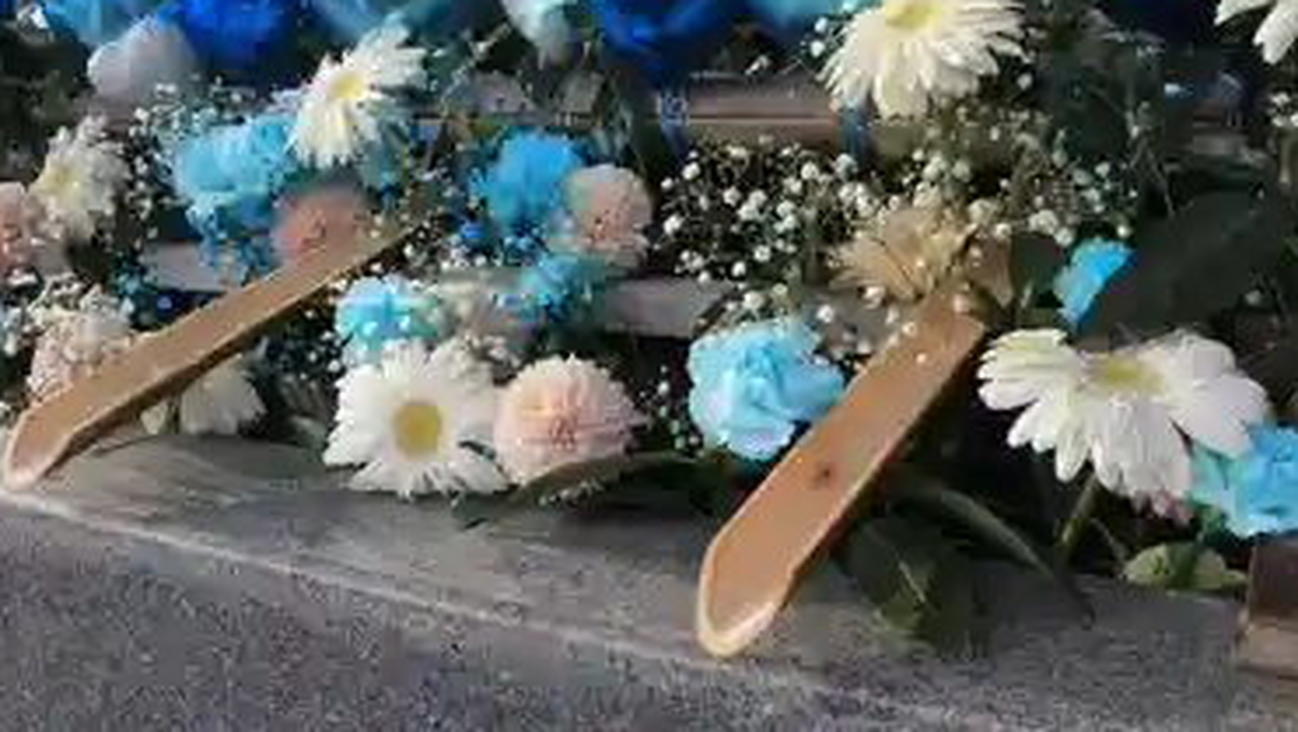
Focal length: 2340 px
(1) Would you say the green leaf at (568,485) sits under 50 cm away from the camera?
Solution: No.
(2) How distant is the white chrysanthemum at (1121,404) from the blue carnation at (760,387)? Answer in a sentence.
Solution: The segment joining the blue carnation at (760,387) and the white chrysanthemum at (1121,404) has a length of 16.2 cm.
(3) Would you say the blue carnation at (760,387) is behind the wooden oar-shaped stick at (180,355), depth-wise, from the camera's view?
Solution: No.
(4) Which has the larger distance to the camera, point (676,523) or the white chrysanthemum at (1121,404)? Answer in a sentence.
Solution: Of point (676,523) and the white chrysanthemum at (1121,404), the camera is farther from point (676,523).
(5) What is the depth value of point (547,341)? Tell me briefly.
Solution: Point (547,341) is at a depth of 113.5 cm.
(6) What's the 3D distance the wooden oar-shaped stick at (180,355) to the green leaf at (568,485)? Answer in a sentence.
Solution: The direct distance between the wooden oar-shaped stick at (180,355) and the green leaf at (568,485) works out to 22.2 cm.
